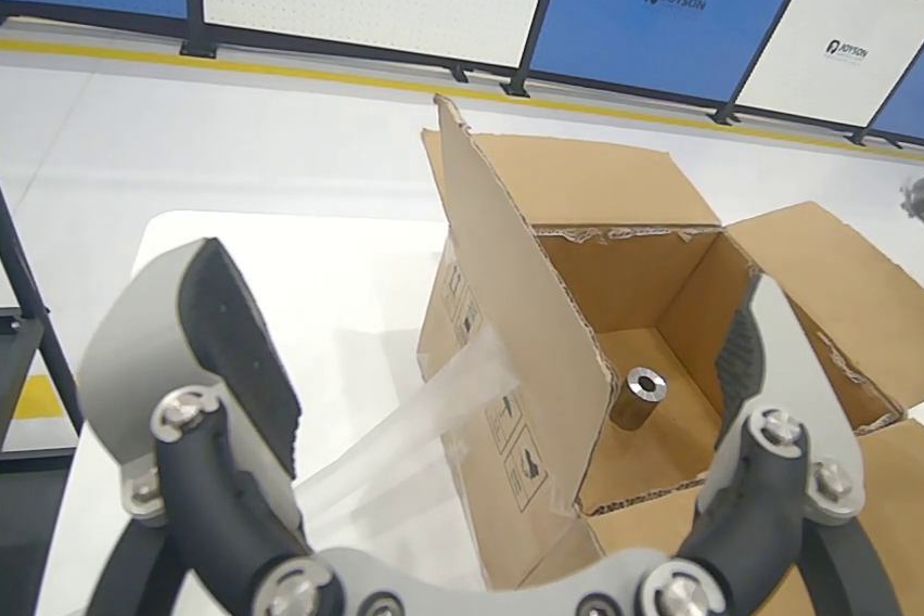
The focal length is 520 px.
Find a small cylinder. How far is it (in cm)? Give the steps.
Location: (644, 386)
Opposite edges: (619, 427), (655, 371)
Size in the image = sqrt((655 - 619)^2 + (427 - 371)^2) = 67 px
True size: about 6.2 cm
Depth = focal length * true size / size in the image = 520 * 6.2 / 67 = 48.1 cm
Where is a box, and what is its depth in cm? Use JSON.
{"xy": [595, 259], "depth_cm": 49.0}
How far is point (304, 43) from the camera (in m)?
2.248
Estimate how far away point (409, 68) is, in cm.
253.2
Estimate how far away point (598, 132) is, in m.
2.571
